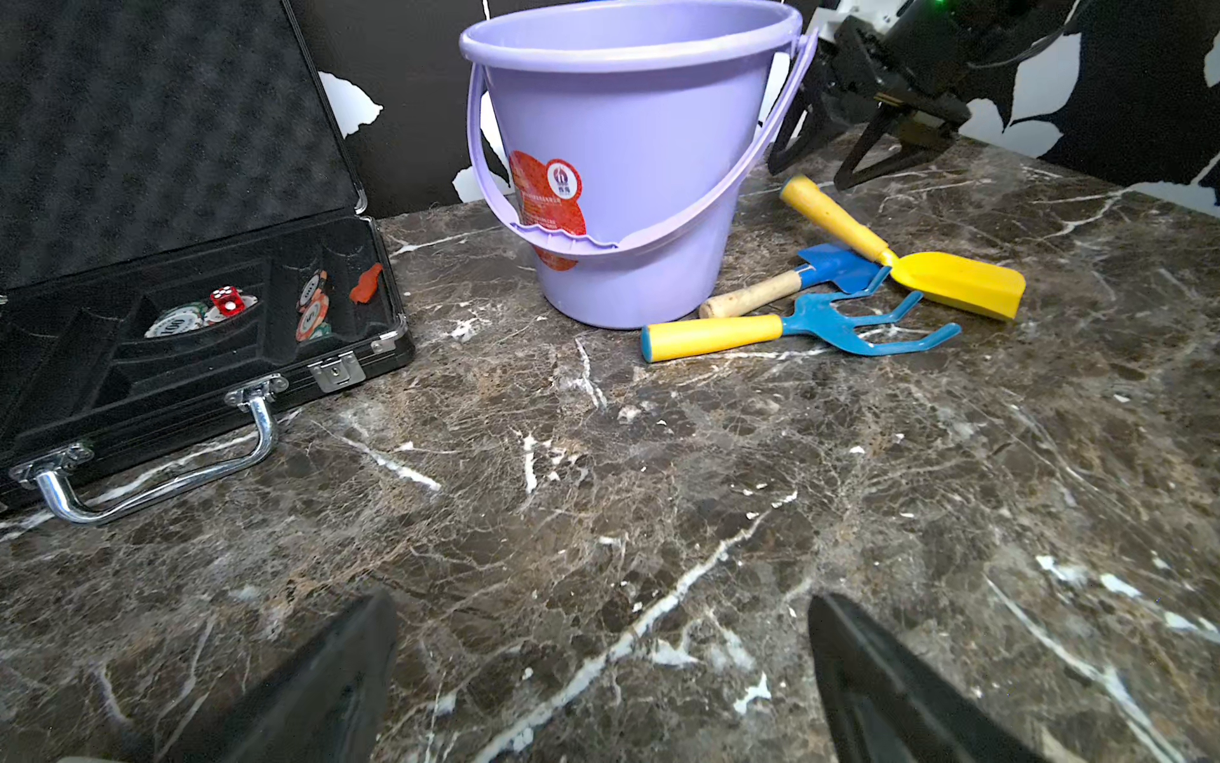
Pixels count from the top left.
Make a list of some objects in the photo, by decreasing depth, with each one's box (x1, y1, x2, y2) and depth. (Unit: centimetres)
1. black briefcase: [0, 0, 414, 524]; 37.4 cm
2. small red object: [349, 263, 383, 304]; 36.8 cm
3. blue toy shovel: [698, 244, 881, 319]; 36.5 cm
4. poker chip: [144, 303, 207, 338]; 35.7 cm
5. small red object: [210, 286, 245, 317]; 35.1 cm
6. poker chip: [295, 291, 329, 343]; 33.4 cm
7. yellow toy shovel: [780, 175, 1026, 320]; 32.6 cm
8. blue toy shovel: [642, 267, 961, 362]; 32.3 cm
9. purple plastic bucket: [460, 0, 817, 329]; 22.6 cm

